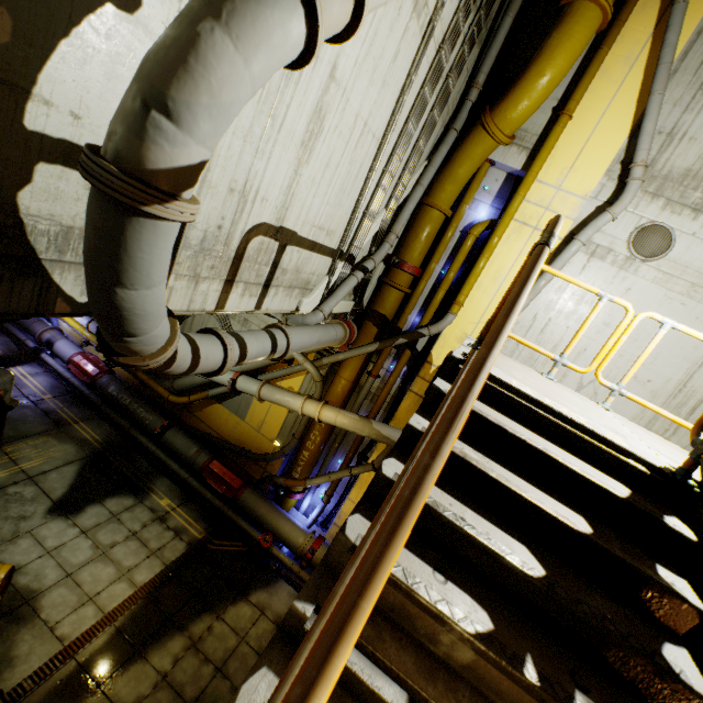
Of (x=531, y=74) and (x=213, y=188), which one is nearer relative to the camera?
(x=213, y=188)

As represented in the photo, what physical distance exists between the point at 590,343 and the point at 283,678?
896cm

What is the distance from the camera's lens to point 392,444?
8883 mm

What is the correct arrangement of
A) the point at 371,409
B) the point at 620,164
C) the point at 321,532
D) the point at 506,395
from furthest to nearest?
the point at 321,532 → the point at 371,409 → the point at 620,164 → the point at 506,395

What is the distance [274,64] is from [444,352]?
26.1 feet

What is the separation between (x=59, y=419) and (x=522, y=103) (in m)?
15.2

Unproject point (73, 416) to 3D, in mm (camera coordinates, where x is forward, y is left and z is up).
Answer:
(11484, 9098, -2135)

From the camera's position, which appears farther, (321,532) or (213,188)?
(321,532)

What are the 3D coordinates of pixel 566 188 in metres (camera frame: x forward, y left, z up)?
(7.96, -4.86, 3.69)

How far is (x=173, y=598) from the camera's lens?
812cm

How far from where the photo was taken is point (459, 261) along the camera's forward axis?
9.01 m

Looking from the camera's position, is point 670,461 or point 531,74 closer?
point 670,461

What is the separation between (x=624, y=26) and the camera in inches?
287

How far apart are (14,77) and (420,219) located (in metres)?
7.98

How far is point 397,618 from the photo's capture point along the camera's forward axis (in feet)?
6.30

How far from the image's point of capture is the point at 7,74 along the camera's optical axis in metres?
2.09

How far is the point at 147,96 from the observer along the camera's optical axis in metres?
1.85

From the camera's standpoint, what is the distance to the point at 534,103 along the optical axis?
7.16 m

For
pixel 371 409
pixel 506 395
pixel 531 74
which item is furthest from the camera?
pixel 371 409

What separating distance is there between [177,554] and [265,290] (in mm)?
7771

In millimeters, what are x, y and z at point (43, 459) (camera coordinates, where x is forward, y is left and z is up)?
(9711, 8512, -2989)

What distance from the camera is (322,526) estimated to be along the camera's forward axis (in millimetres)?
11742

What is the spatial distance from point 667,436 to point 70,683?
41.7 feet
